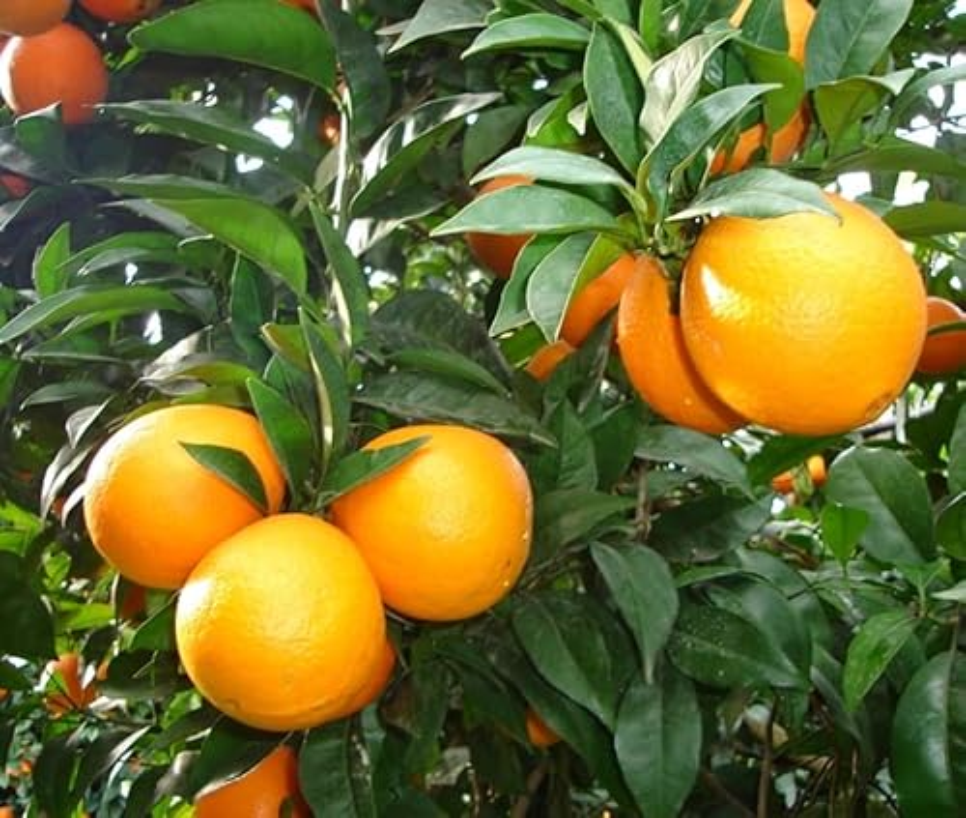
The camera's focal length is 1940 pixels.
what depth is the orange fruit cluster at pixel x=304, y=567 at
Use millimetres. roughly 698 mm
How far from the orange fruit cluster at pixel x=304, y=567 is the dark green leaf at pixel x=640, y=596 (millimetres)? roughly 171 mm
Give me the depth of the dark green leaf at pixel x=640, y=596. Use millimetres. roughly 807 mm
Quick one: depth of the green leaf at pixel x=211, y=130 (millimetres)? roughly 822 mm
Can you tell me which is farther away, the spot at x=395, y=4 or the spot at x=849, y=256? the spot at x=395, y=4
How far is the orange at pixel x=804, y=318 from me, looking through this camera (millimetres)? roughly 671 mm
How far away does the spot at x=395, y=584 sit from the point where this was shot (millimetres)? roughly 736 mm
